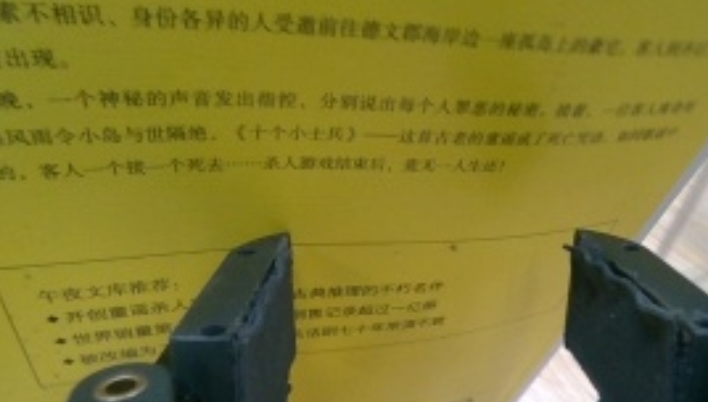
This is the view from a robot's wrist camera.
measured distance the yellow back cover at (x=283, y=75) to point (x=257, y=400)	5.0 centimetres
real distance point (x=331, y=33) to point (x=180, y=183)	3.7 centimetres
the yellow back cover at (x=283, y=75) depth estimate	9.4 centimetres
farther from camera (point (x=318, y=170) vs point (x=257, y=400))	point (x=318, y=170)
point (x=180, y=183)/point (x=492, y=234) farther from lens	point (x=492, y=234)
point (x=416, y=1) camera range	9.2 centimetres
